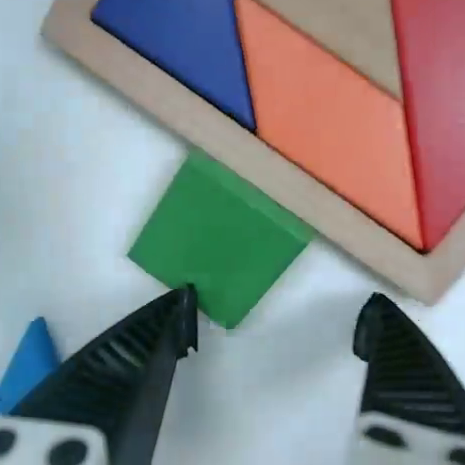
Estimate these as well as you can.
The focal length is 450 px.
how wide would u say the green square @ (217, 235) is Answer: Around 3.8 centimetres.
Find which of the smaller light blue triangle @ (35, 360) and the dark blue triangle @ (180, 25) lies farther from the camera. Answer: The smaller light blue triangle.
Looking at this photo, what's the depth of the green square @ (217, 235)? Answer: Around 12.2 centimetres.
